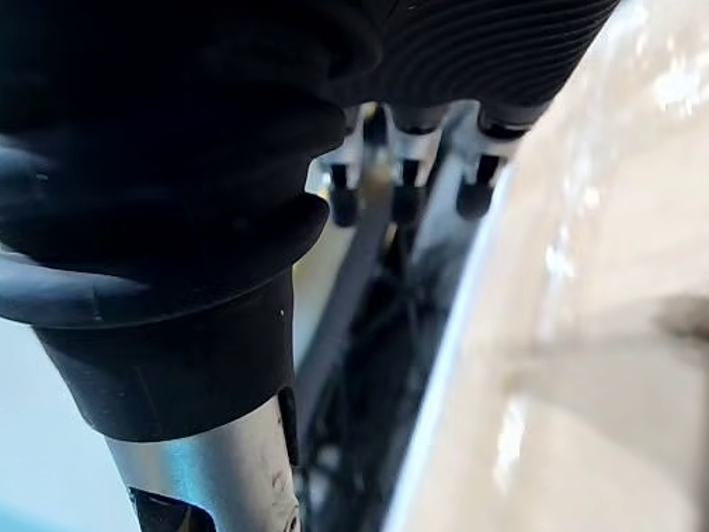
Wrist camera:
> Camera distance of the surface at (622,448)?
about 185 millimetres
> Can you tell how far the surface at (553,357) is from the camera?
about 239 millimetres
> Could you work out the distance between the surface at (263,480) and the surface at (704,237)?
about 216 millimetres
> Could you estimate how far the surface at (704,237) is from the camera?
about 194 millimetres
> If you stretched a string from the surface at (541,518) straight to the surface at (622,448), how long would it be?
about 52 millimetres
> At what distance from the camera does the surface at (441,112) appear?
about 127 millimetres
